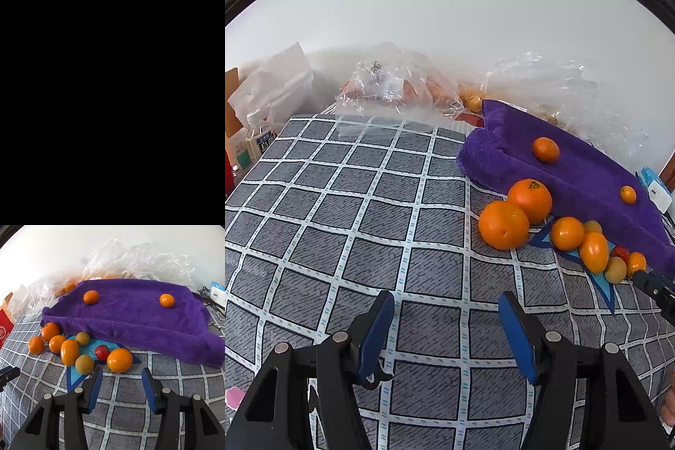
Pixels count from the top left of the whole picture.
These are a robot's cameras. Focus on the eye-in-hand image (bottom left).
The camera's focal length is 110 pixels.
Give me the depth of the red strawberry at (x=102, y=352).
Estimated at 14.3cm.
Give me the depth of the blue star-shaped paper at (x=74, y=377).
Estimated at 14.1cm.
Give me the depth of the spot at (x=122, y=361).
Estimated at 12.5cm.
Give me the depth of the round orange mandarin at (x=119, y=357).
Estimated at 12.6cm.
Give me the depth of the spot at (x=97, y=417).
Estimated at 9.9cm.
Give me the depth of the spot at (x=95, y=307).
Estimated at 25.1cm.
